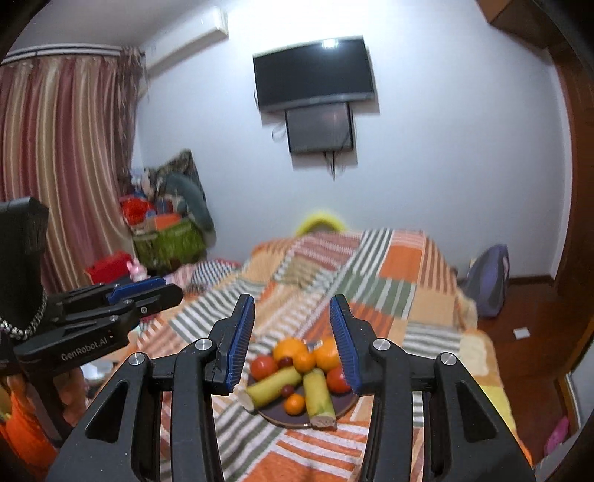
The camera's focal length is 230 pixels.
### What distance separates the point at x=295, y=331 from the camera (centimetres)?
47.4 centimetres

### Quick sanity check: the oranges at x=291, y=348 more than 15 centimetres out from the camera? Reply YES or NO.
YES

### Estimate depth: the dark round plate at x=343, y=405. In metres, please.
0.275 metres

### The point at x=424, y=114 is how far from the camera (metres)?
1.037 metres

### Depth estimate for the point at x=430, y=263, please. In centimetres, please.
61.2 centimetres

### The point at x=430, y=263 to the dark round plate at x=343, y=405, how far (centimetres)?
52.1 centimetres

